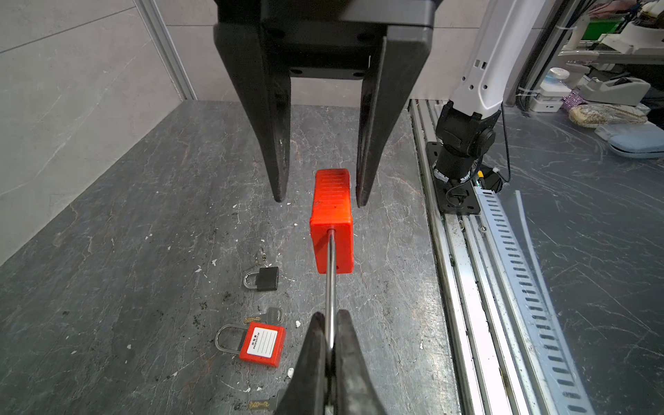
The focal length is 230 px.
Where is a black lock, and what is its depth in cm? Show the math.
Pixel: (267, 278)
Endpoints: (242, 280), (278, 278)
Size in the image = √((278 − 242)² + (280 − 278)²) = 36 px
Actual size ≈ 5.7 cm
Depth = focal length × actual size / size in the image = 230 × 5.7 / 36 = 36.4 cm
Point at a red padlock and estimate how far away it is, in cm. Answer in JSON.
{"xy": [331, 222], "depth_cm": 10.6}
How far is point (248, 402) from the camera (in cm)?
26.3
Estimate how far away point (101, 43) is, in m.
0.530
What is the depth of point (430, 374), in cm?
27.6
